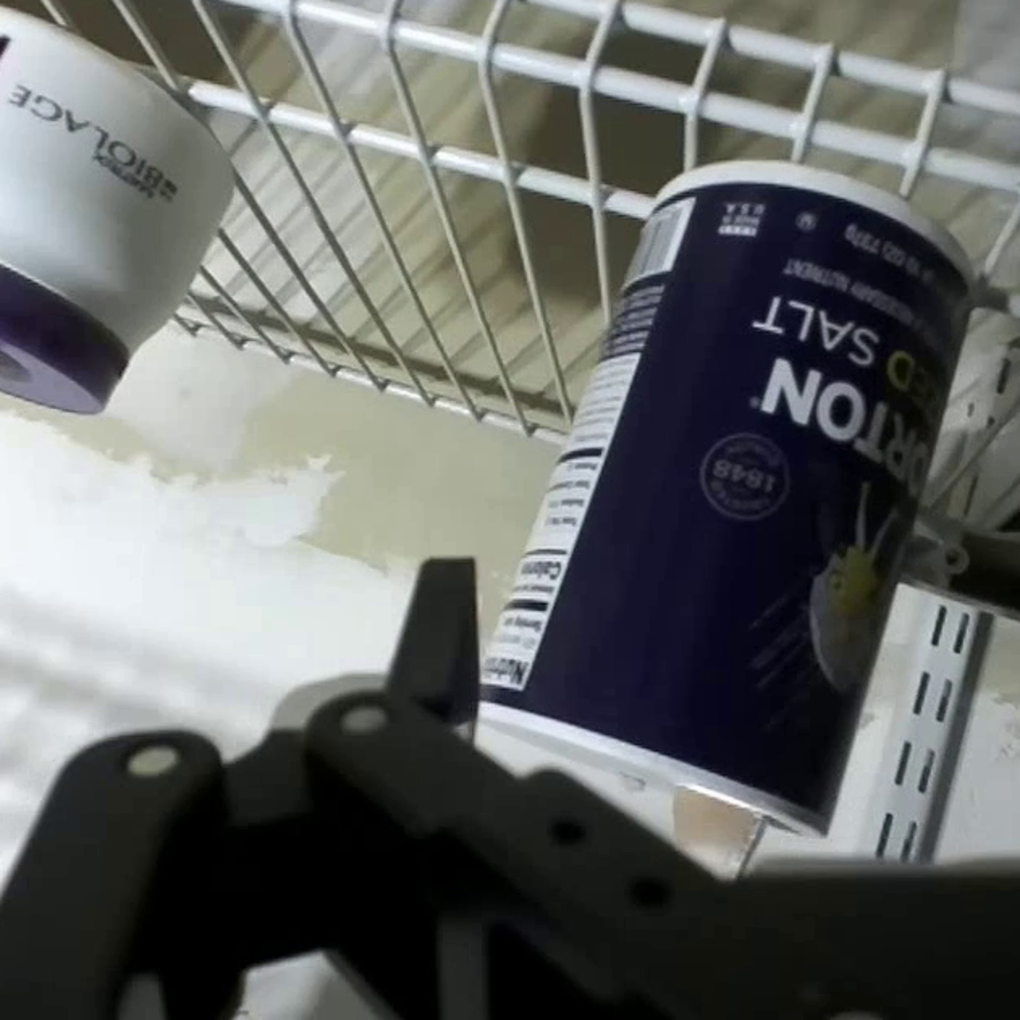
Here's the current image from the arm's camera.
### How long is the Morton salt canister at (734, 505) physically? Give it in mm. Answer in a sentence.
It's 138 millimetres long.

### will need to grip the Morton salt canister at (734, 505), how wide is it
Give it in mm. Tell me briefly.
Somewhere near 78 millimetres.

### what is distance between the Biolage jar at (21, 170) and the Morton salt canister at (734, 505)
Give it in mm. Tell me briefly.
Approximately 204 millimetres.

### What's the z-distance of the Biolage jar at (21, 170) from the camera? Give it in mm. Tell me briefly.
306 millimetres from the camera.

